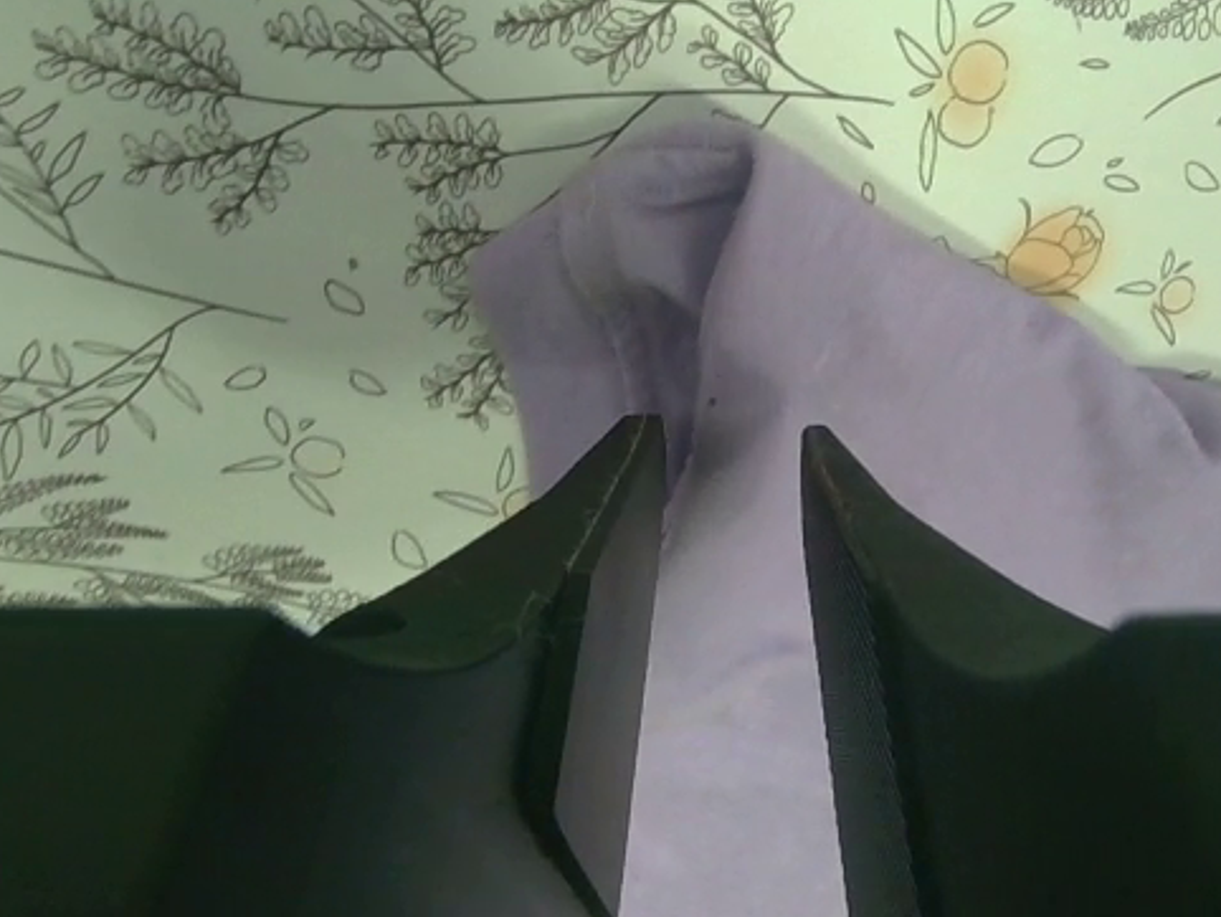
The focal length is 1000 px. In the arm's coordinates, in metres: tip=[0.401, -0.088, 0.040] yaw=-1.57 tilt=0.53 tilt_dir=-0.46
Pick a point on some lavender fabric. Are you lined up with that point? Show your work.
Lavender fabric: at (705, 284)
Going straight down, the gripper lands at: (697, 392)
Gap right in the picture ≈ 0.002 m
Gap up in the picture ≈ 0.018 m
Picture right, in the arm's axes = (cos(yaw), sin(yaw)) = (cos(-1.57), sin(-1.57)) = (0.001, -1.000)
Picture up, in the arm's axes = (-sin(yaw), cos(yaw)) = (1.000, 0.001)
Move = gap right × picture right + gap up × picture up = 0.002 × (0.001, -1.000) + 0.018 × (1.000, 0.001) = (0.018, -0.002) m
Goal = tip + move = (0.401, -0.088) + (0.018, -0.002) = (0.419, -0.090) m
Length of the move = √(0.018² + (-0.002)²) = 0.018 m
Lined up (within 0.02 m)? 0.018 < 0.02, so yes
